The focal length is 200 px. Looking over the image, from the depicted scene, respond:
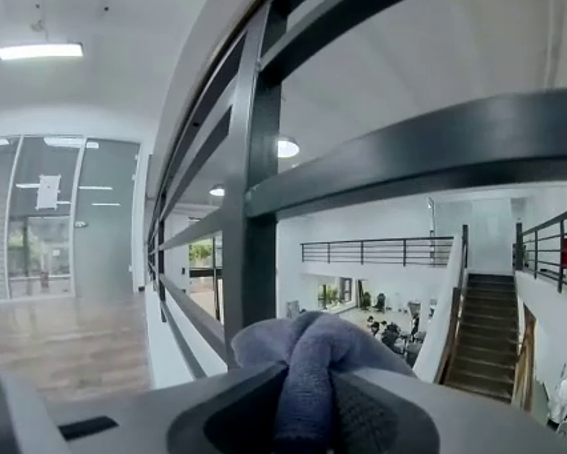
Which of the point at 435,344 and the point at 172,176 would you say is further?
the point at 435,344

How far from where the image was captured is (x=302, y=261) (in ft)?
30.905

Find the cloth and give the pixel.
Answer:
[309,353]

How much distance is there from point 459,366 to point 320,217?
7316 millimetres

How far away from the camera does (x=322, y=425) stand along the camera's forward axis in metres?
0.075

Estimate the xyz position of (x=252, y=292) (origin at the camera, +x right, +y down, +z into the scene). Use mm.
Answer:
(-33, 65, 196)

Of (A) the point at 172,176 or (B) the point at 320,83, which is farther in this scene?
(B) the point at 320,83

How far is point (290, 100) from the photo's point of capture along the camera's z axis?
4.092 m

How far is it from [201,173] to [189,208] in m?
1.360

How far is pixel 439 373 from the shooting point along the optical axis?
2.152 m

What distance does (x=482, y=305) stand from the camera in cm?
300.8

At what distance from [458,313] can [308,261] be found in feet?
21.501

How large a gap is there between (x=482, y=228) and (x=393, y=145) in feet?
26.575

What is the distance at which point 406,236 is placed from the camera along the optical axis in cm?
595.2

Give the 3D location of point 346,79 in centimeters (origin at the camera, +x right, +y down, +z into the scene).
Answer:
(111.1, -284.3, 339.0)

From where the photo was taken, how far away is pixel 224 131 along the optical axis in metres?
0.358

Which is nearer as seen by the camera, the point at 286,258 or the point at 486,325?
the point at 486,325

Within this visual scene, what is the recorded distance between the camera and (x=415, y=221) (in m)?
5.764
